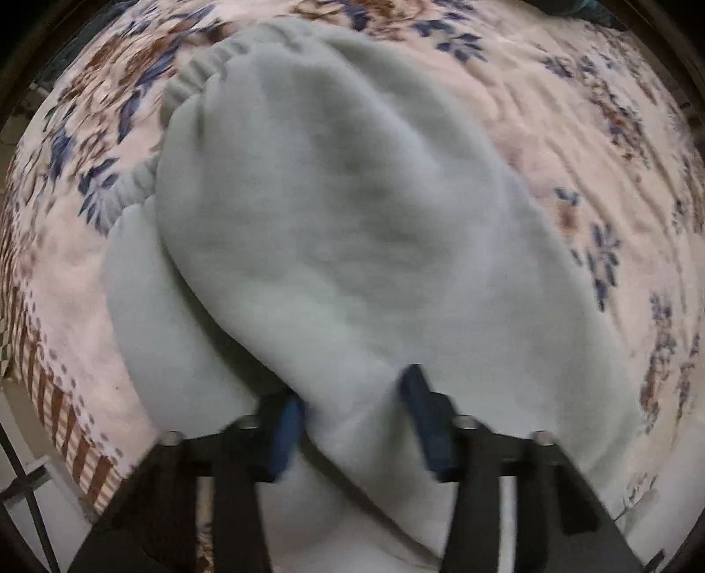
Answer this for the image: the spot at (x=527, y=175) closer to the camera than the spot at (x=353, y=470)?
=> no
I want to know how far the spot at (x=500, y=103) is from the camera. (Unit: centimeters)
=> 17.3 cm
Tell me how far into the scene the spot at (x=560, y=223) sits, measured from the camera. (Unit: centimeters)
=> 17.7 cm
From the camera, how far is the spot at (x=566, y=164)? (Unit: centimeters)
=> 17.7 cm
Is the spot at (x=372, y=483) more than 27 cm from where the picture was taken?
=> no
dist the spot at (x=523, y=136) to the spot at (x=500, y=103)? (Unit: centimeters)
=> 3.9 cm
